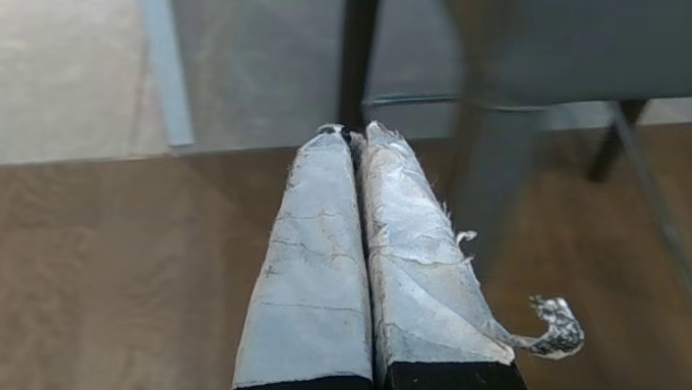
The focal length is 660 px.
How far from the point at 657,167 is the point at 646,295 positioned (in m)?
0.253

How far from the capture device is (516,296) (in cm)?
91.5

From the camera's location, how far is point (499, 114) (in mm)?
343

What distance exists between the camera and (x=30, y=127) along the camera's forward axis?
3.538 ft

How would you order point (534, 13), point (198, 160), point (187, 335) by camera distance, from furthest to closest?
1. point (198, 160)
2. point (187, 335)
3. point (534, 13)

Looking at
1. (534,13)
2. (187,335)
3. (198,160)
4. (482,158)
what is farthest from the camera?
(198,160)

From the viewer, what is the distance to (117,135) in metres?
1.082

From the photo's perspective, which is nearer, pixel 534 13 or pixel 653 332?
pixel 534 13

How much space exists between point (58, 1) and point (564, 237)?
1089mm

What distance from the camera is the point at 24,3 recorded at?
4.347ft

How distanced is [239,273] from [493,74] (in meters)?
0.654

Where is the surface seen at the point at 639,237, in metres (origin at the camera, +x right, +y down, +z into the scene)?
(0.424, 0.061, 0.991)

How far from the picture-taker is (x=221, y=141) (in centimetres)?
108.5

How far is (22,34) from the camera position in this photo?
1.255 meters

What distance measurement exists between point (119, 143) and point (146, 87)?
0.487 feet

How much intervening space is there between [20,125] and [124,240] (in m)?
0.330

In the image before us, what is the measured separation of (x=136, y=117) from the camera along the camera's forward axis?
1.116m

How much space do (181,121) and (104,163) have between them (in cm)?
14.4

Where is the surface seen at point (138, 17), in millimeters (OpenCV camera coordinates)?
(-423, -362, 1308)

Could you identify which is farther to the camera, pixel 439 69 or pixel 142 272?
pixel 439 69

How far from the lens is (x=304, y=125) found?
1110mm

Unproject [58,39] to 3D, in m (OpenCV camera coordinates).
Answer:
(-0.566, -0.307, 1.247)

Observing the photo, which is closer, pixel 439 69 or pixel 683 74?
pixel 683 74
